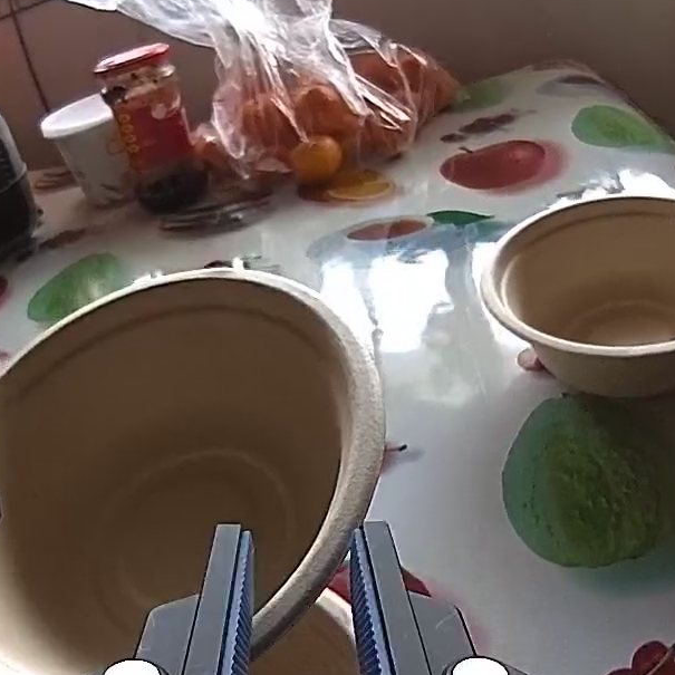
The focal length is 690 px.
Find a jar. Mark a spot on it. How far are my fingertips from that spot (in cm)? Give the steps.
Where the fingertips would meet: pixel (297, 554), depth ≈ 12.9 cm
Jar: pixel (141, 84), depth ≈ 50.3 cm
Forward = object depth − fingertip depth = 50.3 − 12.9 = 37.4 cm
Right of the fingertips ≈ -12.1 cm
Down from the fingertips ≈ -25.9 cm
Straight-line distance = √(forward² + right² + down²) = √(37.4² + (-12.1)² + (-25.9)²) = 47.1 cm
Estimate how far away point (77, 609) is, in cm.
18.4
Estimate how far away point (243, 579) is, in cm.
10.4
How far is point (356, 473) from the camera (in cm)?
13.6
